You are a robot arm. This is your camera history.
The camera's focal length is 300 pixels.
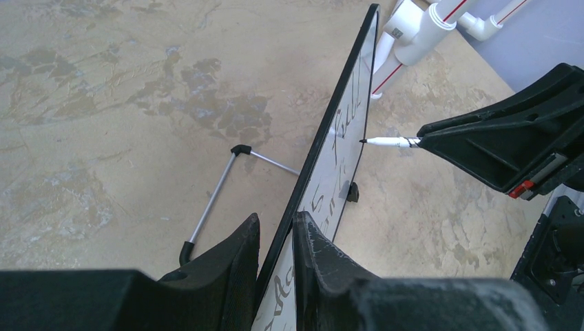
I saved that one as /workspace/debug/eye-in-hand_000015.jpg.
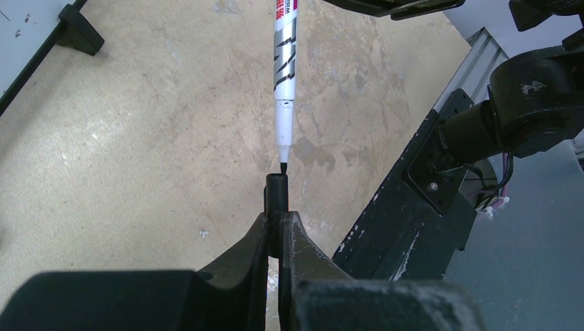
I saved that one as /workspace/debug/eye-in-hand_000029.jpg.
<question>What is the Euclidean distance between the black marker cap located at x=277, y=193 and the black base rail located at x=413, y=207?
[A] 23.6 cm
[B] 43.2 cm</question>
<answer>[A] 23.6 cm</answer>
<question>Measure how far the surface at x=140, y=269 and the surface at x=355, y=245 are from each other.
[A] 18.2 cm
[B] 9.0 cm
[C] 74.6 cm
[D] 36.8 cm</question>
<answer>[A] 18.2 cm</answer>
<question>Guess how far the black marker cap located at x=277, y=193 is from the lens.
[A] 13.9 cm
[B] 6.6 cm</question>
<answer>[A] 13.9 cm</answer>
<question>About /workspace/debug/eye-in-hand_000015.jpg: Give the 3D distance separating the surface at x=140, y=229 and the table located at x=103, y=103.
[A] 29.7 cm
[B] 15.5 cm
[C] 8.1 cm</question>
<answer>[B] 15.5 cm</answer>
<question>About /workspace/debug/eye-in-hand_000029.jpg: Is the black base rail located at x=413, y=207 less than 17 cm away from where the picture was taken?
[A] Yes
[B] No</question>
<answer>[B] No</answer>
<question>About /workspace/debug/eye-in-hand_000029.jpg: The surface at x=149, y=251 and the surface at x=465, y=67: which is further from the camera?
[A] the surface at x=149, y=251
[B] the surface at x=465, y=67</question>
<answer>[B] the surface at x=465, y=67</answer>
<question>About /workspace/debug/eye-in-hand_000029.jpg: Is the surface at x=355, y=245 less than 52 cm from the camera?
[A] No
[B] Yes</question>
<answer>[B] Yes</answer>
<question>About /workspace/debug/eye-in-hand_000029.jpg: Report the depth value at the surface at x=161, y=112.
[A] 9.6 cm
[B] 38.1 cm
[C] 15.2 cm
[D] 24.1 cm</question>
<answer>[D] 24.1 cm</answer>
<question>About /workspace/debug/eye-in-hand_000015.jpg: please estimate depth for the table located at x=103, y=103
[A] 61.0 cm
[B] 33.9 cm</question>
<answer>[B] 33.9 cm</answer>
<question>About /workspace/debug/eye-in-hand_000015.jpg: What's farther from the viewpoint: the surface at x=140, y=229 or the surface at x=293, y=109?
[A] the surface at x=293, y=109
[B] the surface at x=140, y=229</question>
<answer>[A] the surface at x=293, y=109</answer>
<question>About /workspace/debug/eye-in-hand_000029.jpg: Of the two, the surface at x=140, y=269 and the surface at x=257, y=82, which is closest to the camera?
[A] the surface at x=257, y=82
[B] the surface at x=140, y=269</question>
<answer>[B] the surface at x=140, y=269</answer>
